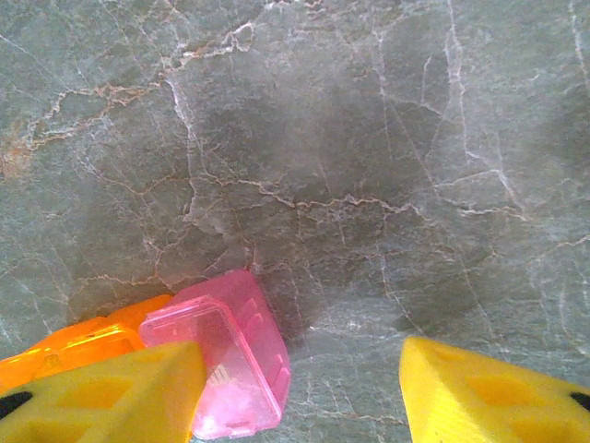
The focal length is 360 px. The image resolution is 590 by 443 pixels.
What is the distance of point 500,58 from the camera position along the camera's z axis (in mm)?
79

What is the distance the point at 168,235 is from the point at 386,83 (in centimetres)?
7.6

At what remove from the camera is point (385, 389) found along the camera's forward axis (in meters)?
0.109

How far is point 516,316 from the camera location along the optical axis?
94mm

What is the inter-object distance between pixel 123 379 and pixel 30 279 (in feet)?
0.282

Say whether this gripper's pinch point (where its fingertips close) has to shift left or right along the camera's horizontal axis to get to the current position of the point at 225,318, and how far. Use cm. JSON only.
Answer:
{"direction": "left", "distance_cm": 1.9}

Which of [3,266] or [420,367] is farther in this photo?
[3,266]

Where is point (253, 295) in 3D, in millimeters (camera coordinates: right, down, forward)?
(-13, 22, 104)

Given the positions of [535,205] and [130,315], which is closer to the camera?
[535,205]

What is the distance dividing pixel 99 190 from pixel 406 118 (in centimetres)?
9.3

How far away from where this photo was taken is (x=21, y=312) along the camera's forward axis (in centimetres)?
13.4

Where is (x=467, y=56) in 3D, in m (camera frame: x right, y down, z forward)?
(0.038, -0.036, 0.080)

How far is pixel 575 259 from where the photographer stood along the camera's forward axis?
0.087 metres

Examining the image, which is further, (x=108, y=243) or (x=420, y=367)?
(x=108, y=243)

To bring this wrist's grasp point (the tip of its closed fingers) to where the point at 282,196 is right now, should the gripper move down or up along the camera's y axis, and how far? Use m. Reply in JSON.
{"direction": "up", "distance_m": 0.041}

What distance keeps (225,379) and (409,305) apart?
53 mm

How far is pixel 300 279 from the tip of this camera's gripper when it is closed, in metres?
0.021

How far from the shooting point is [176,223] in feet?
0.356

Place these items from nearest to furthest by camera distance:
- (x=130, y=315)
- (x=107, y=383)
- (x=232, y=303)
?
(x=107, y=383), (x=232, y=303), (x=130, y=315)

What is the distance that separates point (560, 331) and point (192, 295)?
0.319 ft

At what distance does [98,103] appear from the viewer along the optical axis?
103mm

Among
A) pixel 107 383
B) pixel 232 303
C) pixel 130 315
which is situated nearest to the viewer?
pixel 107 383

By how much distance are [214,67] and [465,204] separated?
0.073 m

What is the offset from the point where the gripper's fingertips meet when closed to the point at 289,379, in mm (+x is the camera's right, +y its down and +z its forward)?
(-3, 12, 11)

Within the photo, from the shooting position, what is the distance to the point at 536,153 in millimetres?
83

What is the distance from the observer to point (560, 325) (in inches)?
3.64

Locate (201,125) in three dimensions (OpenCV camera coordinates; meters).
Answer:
(-0.027, -0.025, 0.098)
